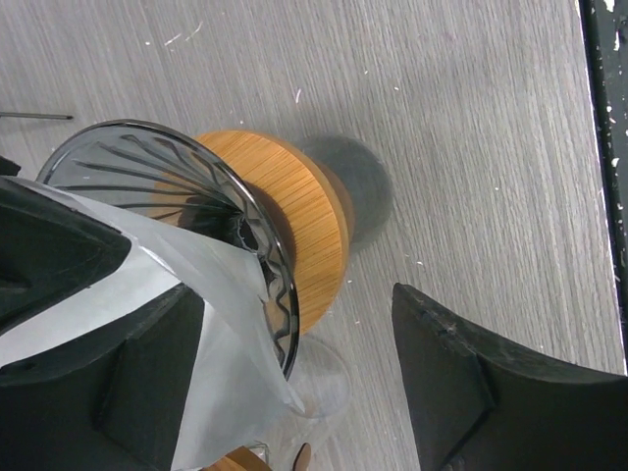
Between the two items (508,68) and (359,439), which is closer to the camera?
(508,68)

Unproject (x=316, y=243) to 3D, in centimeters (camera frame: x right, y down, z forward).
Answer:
(0.1, 0.3, 17.3)

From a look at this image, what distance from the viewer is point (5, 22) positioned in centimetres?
38.2

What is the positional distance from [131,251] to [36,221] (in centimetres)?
4.7

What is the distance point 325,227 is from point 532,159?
6.70 inches

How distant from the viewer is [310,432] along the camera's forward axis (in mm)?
386

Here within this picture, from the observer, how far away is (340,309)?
342 mm

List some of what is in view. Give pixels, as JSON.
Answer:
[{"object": "white paper coffee filter", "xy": [212, 325]}, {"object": "glass dripper", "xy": [171, 182]}]

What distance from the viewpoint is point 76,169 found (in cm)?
14.0

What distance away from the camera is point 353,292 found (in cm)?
33.4

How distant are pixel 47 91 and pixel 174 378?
0.38 m

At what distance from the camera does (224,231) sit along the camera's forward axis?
0.605 feet

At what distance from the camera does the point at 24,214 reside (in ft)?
0.33

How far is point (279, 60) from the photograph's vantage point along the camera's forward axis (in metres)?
0.31

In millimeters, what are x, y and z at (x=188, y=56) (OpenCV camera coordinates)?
(-98, -140, 329)

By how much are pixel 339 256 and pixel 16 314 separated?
11.0cm

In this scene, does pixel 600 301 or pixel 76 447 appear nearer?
pixel 76 447

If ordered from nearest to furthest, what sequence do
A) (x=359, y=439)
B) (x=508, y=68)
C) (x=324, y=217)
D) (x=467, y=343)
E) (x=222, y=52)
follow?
(x=467, y=343) → (x=324, y=217) → (x=508, y=68) → (x=222, y=52) → (x=359, y=439)
